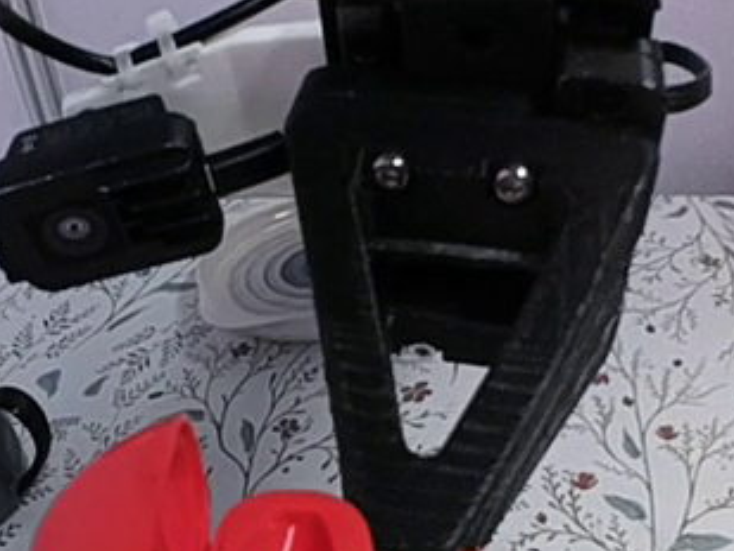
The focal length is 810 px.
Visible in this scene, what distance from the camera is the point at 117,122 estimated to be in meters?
0.167

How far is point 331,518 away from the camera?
101 millimetres

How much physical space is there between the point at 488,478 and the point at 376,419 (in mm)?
19

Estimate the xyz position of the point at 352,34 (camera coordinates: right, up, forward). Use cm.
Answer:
(-0.2, 4.6, 15.0)

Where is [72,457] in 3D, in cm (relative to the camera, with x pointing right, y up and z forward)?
(-17.1, -10.6, 44.3)

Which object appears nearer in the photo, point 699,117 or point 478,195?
point 478,195

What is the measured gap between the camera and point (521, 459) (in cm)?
11.8

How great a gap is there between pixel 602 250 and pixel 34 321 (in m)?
0.547

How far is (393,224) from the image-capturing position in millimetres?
146

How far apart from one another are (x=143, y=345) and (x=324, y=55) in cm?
40.4

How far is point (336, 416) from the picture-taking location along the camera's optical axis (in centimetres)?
12.2

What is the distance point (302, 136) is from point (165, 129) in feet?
0.120

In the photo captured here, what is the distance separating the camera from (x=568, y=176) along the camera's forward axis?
133 millimetres

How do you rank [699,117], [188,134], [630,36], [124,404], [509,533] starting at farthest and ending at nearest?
[699,117], [124,404], [509,533], [188,134], [630,36]

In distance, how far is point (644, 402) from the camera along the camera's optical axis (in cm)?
41.9

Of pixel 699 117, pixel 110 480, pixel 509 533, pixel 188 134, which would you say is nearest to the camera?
pixel 110 480

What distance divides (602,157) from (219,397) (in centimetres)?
37.6

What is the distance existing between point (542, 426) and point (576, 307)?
0.76 inches

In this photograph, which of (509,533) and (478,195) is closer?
(478,195)

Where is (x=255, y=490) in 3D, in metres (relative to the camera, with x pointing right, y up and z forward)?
(-0.057, -0.110, 0.403)

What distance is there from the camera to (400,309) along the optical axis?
15.6cm

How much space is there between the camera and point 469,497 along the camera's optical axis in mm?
113

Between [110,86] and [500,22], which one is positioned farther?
[110,86]
